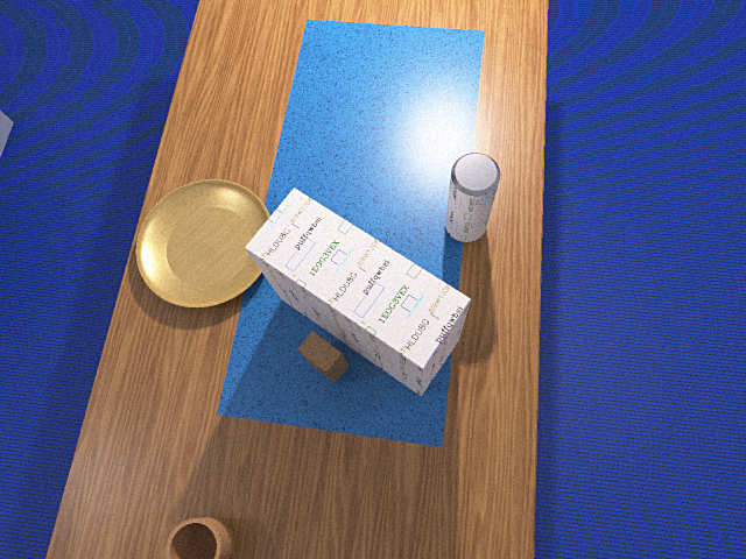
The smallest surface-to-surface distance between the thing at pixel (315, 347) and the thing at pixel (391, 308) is 0.7 inches.
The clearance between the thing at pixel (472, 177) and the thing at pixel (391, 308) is 4.3 inches.
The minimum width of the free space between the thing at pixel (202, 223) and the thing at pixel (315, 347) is 4.5 inches.
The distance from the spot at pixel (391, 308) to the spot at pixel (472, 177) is 7.1 inches.
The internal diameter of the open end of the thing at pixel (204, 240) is 6.9 inches.
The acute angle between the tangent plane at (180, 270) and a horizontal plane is 1°.
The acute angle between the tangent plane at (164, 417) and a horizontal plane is 0°.
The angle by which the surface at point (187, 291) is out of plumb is 67°.
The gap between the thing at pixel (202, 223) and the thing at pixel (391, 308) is 1.4 inches.
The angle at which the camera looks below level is 70°.
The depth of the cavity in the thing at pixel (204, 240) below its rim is 0.7 inches.
